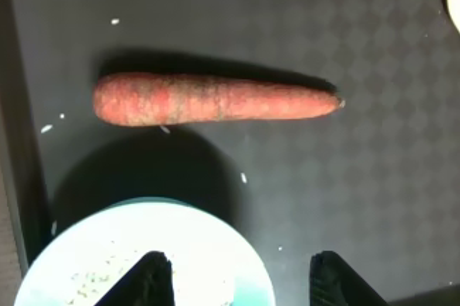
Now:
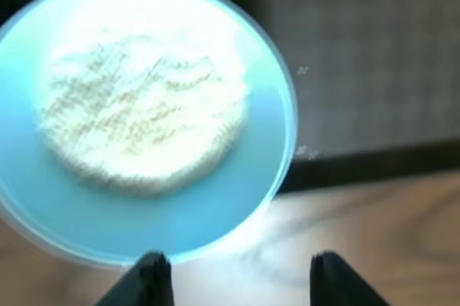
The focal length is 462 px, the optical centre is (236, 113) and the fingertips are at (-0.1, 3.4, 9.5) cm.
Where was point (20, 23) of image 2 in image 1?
[57, 249]
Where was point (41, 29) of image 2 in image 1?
[71, 250]
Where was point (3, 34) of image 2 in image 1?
[40, 260]
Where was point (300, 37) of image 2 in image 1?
[276, 222]
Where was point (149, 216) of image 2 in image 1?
out of view
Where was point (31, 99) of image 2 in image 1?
out of view
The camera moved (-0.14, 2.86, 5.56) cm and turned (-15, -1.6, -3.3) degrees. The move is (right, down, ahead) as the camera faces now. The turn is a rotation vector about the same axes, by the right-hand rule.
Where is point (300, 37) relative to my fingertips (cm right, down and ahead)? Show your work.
Same point in image 1: (276, 222)
Lens distortion: small
Without the rotation = (276, 222) rotated by (15, 1.6, 3.3) degrees = (285, 102)
Disparity in y = 102 − 37 = 65 px
Pixels from centre = 102 − 113 = -11 px
Depth = (focal length × move down − pixels from centre × move ahead) / disparity = (462 × 2.86 − (-11) × 5.56) / 65 = (1321.32 − (-61.16)) / 65 = 1382.48 / 65 = 21.3 cm
Right of the camera = (x − centre x) × depth / focal length = (300 − 236) × 21.3 / 462 = 3.0 cm
Down from the camera = (y − centre y) × depth / focal length = (37 − 113) × 21.3 / 462 = -3.5 cm
From the fingertips = (right, down, depth) − fingertips = (3.0, -3.5, 21.3) − (-0.1, 3.4, 9.5) = (3.1, -6.9, 11.8) cm
Is that point where the fingertips would close? no
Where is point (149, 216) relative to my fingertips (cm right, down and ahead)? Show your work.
Same point in image 1: out of view, so can't triangulate
Estimated depth ≈ 20.7 cm
Right of the camera = (x − centre x) × depth / focal length = (149 − 236) × 20.7 / 462 = -3.9 cm
Down from the camera = (y − centre y) × depth / focal length = (216 − 113) × 20.7 / 462 = 4.6 cm
From the fingertips = (right, down, depth) − fingertips = (-3.9, 4.6, 20.7) − (-0.1, 3.4, 9.5) = (-3.8, 1.2, 11.2) cm
Is that point where the fingertips would close? no
